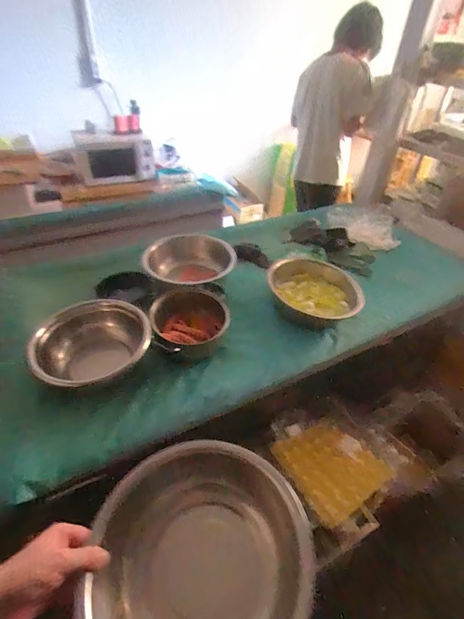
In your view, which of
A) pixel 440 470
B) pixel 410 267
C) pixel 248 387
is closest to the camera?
pixel 248 387

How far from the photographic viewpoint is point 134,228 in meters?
2.172

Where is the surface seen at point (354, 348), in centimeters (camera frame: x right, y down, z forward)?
(42.8, 13.8, 117.1)

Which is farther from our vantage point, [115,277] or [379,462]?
[115,277]

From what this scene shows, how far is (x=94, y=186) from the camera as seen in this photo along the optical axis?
2.078 meters

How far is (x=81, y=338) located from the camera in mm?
1021

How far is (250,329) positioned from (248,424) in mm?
381

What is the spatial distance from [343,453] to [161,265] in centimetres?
96.8

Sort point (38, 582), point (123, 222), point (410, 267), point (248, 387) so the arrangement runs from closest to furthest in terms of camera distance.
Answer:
point (38, 582)
point (248, 387)
point (410, 267)
point (123, 222)

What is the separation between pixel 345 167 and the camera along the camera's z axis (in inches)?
71.56

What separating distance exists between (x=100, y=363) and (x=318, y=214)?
4.127 ft

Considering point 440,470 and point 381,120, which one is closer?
point 440,470

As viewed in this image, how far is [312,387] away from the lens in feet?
4.201

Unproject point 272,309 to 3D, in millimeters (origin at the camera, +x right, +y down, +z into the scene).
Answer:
(144, -1, 1199)

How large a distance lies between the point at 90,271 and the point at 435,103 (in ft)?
5.775

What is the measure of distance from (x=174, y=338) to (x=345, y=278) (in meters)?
0.685

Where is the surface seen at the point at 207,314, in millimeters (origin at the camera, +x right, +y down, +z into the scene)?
(-79, 15, 1078)

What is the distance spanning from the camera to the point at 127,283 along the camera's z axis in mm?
1295

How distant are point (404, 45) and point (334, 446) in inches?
64.89

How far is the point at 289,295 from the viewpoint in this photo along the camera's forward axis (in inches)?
48.66

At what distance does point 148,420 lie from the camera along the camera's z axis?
90.7 centimetres

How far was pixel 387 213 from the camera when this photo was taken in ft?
5.826

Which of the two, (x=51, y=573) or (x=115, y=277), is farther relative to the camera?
(x=115, y=277)
